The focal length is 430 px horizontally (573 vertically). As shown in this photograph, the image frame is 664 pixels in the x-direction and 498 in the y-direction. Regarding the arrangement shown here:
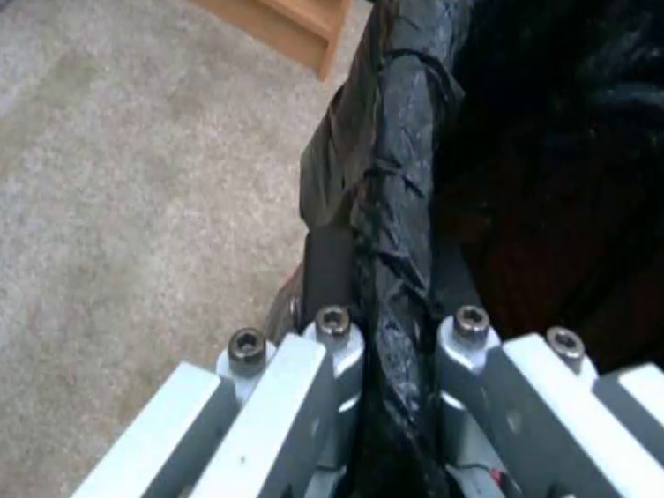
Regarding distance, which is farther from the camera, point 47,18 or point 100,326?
point 47,18

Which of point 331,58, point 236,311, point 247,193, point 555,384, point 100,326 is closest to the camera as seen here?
point 555,384

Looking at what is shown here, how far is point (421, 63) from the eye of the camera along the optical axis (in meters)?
0.108

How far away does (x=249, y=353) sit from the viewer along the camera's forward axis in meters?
0.088

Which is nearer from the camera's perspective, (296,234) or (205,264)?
(205,264)

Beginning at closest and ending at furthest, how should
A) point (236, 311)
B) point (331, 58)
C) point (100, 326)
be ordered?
point (100, 326)
point (236, 311)
point (331, 58)

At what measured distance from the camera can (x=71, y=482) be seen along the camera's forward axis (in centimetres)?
31.9

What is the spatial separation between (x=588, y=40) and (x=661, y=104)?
4.2 cm

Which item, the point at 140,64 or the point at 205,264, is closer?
the point at 205,264

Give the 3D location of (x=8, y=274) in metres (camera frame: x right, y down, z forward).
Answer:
(-0.278, 0.016, 0.371)

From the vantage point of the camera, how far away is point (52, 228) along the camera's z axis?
40.6 centimetres

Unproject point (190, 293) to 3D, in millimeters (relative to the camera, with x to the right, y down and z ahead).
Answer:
(-139, 32, 428)

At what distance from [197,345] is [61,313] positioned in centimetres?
11.5

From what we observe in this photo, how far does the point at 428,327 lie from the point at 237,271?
15.19 inches

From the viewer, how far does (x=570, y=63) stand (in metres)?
0.172

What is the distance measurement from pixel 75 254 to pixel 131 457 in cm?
39.7

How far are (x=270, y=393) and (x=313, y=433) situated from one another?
1.0 cm

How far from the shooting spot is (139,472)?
0.063 metres

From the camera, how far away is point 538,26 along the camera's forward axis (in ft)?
0.514

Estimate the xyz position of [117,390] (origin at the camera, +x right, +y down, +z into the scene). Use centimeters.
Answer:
(-17.7, 8.8, 36.1)

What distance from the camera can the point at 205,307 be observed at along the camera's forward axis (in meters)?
0.427

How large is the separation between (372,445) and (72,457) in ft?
1.062

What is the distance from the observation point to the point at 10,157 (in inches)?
16.68
